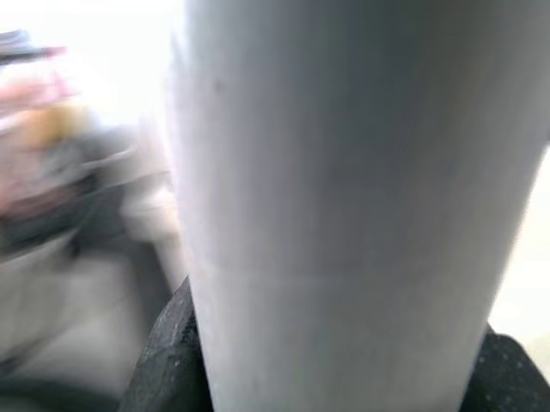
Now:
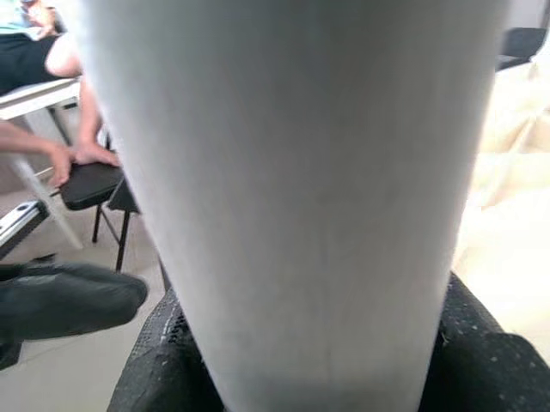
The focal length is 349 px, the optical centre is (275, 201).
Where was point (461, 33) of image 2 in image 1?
out of view
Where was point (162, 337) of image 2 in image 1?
on the gripper
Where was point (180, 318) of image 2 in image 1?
on the gripper
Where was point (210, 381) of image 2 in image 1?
on the gripper
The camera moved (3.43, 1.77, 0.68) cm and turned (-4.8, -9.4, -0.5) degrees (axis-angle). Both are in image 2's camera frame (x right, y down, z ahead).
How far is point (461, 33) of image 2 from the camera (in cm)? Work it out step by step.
In image 1: out of view, so can't triangulate
Estimated depth ≈ 3.7 cm
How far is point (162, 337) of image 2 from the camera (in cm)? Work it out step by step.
In image 1: it moves with the camera, so can't triangulate
Estimated depth ≈ 6.2 cm
